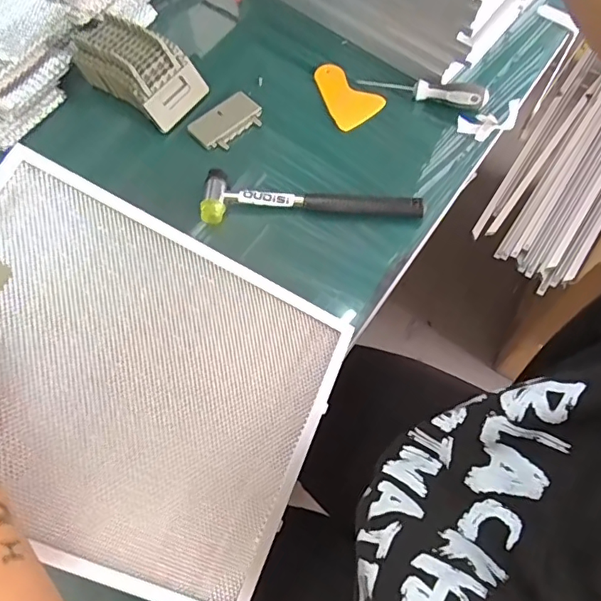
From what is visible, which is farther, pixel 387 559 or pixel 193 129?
pixel 193 129

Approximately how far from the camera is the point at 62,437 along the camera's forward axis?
0.41m

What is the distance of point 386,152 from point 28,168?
1.704 feet

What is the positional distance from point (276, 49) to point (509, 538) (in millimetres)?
750

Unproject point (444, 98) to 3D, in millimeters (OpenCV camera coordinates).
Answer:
(173, -244, 633)

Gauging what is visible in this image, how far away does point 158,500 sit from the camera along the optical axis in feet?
1.42

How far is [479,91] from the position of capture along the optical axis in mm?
621

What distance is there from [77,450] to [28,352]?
8.6 centimetres

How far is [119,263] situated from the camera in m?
0.45

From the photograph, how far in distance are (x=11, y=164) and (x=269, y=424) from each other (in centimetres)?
31.0

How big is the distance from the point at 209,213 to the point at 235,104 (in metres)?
0.17

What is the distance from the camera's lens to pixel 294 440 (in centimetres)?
47.9

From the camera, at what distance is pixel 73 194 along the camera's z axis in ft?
1.47

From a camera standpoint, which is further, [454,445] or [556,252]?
[556,252]

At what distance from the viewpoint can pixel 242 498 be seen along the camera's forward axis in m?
0.46

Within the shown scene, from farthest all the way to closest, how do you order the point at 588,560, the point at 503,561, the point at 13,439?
the point at 13,439 > the point at 503,561 > the point at 588,560

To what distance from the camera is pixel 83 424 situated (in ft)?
1.37

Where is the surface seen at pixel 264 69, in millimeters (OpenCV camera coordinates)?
(-57, -372, 848)

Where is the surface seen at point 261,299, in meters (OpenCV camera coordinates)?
(-0.037, -0.001, 0.491)

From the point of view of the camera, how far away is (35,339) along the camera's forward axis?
413mm

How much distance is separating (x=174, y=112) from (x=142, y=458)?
1.350 feet

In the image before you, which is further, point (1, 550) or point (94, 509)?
point (94, 509)

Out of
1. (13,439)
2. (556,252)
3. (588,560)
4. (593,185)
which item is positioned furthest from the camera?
(556,252)
